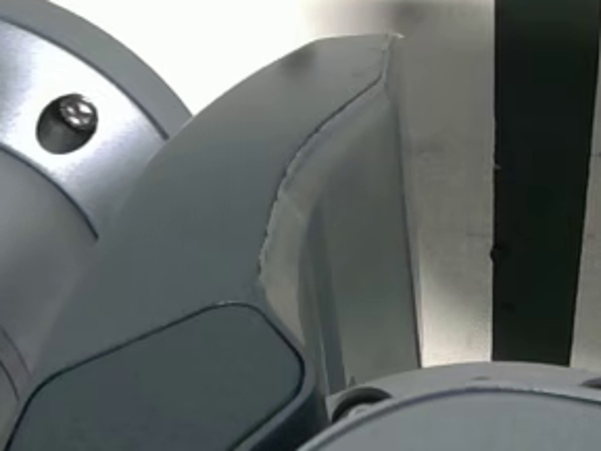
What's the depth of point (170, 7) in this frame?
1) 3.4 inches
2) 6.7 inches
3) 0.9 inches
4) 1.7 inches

2) 6.7 inches

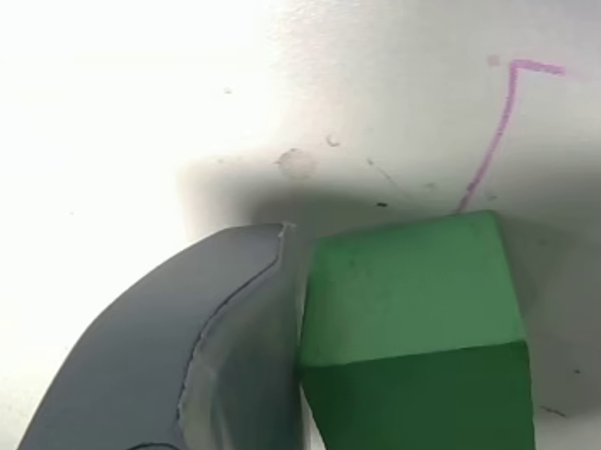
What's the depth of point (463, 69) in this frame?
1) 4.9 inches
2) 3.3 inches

1) 4.9 inches

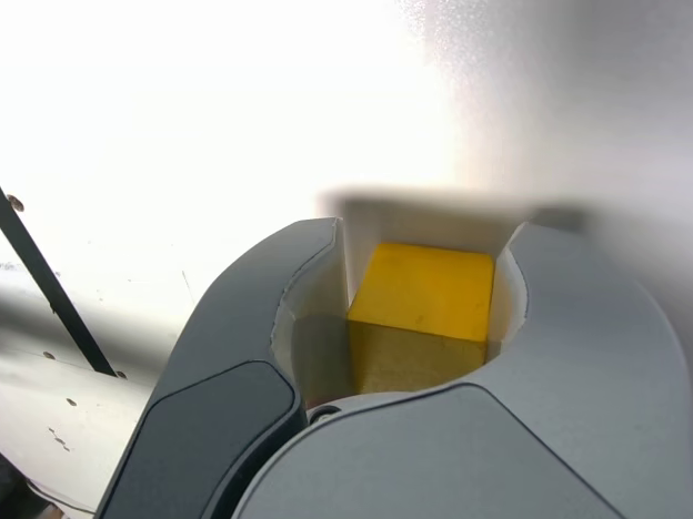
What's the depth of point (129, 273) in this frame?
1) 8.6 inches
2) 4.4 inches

1) 8.6 inches

